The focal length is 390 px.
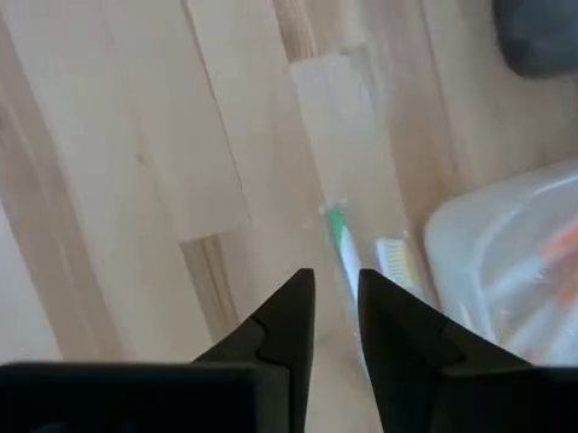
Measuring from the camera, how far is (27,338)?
9.27 inches

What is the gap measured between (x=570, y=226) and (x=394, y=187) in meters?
0.088

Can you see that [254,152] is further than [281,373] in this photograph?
Yes

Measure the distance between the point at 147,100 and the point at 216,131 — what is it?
4.1 centimetres

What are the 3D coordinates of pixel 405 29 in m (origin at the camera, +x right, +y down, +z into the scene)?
(0.064, -0.103, 0.212)

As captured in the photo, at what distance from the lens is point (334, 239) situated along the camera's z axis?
229mm

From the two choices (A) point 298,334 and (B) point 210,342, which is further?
(B) point 210,342

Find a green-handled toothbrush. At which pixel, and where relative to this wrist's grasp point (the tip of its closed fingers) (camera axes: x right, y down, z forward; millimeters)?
(338, 235), offset (16, -8, 119)

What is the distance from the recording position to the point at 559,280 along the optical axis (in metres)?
0.178

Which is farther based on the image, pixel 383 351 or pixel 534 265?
pixel 534 265

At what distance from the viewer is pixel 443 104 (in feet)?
0.716

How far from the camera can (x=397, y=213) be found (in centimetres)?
22.7

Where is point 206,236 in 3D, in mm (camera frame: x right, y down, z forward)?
(-48, 12, 228)

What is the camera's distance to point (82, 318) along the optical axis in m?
0.234

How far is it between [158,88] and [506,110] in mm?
196

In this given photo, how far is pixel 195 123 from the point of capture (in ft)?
0.717

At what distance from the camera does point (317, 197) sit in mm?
225

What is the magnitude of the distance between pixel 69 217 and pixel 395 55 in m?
0.205
